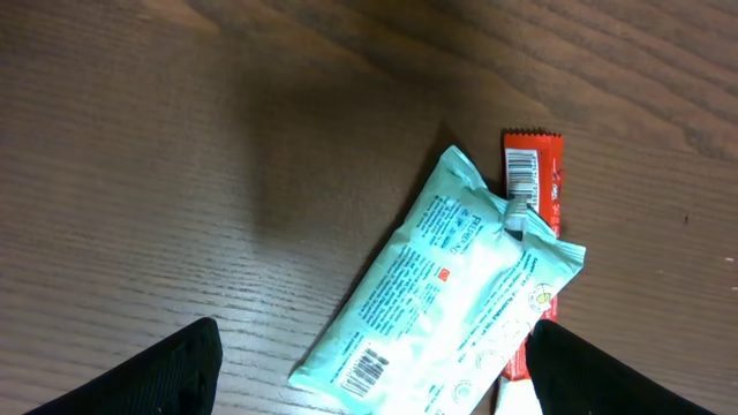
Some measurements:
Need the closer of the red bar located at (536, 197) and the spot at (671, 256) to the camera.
red bar located at (536, 197)
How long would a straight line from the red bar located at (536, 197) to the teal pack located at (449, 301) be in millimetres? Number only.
66
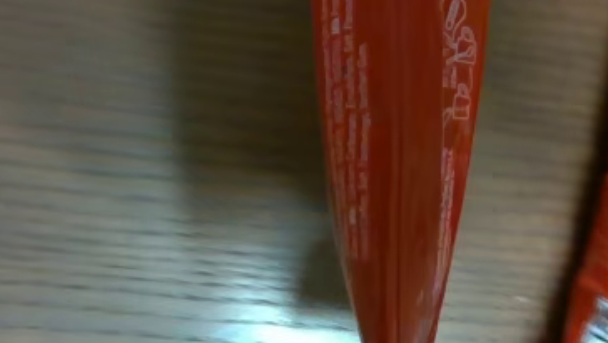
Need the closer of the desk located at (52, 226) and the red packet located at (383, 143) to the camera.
red packet
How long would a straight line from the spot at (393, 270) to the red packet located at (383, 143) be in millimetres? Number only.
18
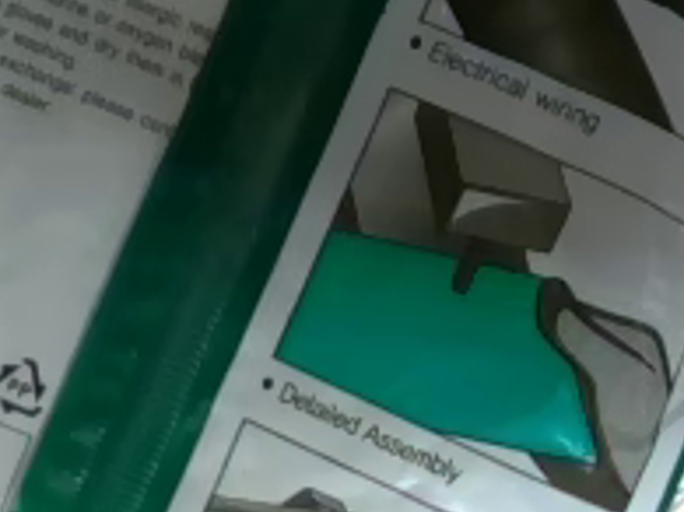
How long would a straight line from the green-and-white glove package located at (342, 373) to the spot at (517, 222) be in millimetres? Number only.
30
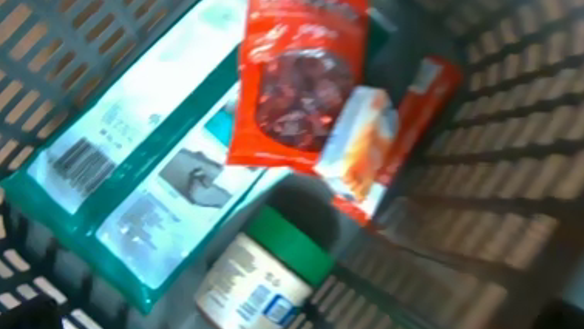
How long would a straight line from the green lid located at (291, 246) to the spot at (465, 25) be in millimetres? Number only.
228
